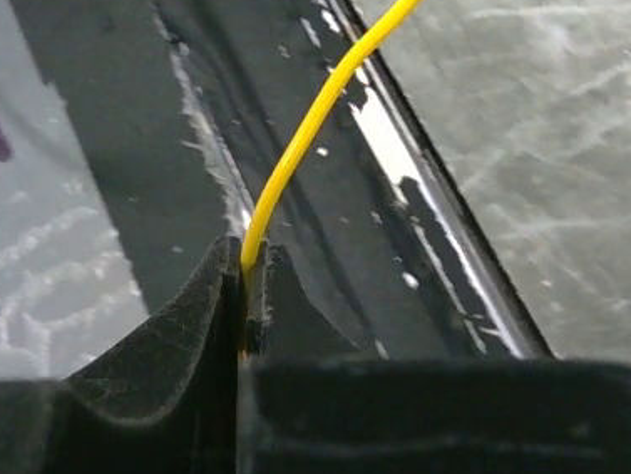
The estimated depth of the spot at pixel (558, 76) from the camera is 8.9 in.
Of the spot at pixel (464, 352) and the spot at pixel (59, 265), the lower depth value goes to the spot at pixel (464, 352).
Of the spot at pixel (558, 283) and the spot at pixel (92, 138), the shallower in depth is the spot at pixel (558, 283).
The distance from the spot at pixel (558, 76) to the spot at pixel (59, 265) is 8.1 in.
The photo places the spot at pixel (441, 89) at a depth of 9.5 in.
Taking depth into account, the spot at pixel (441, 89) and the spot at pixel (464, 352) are 3.4 in apart.
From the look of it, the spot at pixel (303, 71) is 10.2 in from the camera.
